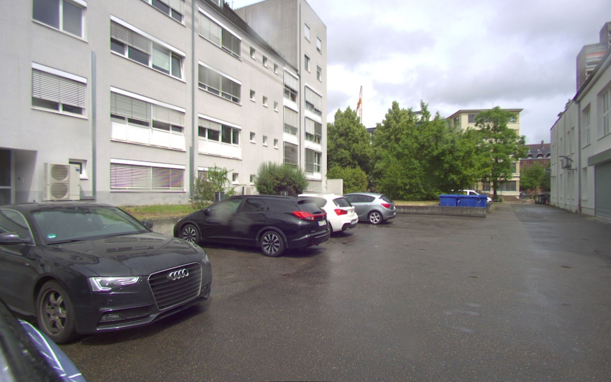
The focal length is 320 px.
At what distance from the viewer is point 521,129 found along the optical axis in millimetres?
74407

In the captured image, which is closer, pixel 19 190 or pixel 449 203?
pixel 19 190

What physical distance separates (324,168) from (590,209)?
22.8 m

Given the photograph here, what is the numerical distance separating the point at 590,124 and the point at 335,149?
27333mm

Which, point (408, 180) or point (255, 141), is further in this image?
point (408, 180)

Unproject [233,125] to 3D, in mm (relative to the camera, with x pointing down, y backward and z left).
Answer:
(-4191, -21421, 4570)

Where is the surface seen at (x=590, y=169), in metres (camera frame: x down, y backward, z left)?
(-1.38, -21.75, -19.83)

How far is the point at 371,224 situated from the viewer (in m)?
15.1

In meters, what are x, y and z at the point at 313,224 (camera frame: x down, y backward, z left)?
(0.81, -7.61, -0.31)

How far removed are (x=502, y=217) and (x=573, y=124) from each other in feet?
44.1

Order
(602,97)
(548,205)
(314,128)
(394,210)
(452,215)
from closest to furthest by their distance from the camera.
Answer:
(394,210) < (452,215) < (602,97) < (314,128) < (548,205)

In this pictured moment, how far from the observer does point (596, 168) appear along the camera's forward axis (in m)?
20.4

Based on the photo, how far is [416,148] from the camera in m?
27.0

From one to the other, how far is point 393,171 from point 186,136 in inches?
700

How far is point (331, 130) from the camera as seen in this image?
45640 mm

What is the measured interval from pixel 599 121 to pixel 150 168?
26.4 meters

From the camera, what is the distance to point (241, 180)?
22.2 metres

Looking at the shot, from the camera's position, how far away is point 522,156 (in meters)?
49.9

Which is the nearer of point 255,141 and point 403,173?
point 255,141

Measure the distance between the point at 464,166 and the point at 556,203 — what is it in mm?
15309

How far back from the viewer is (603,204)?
756 inches

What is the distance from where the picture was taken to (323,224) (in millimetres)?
7812

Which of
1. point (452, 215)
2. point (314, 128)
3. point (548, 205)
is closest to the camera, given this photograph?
point (452, 215)
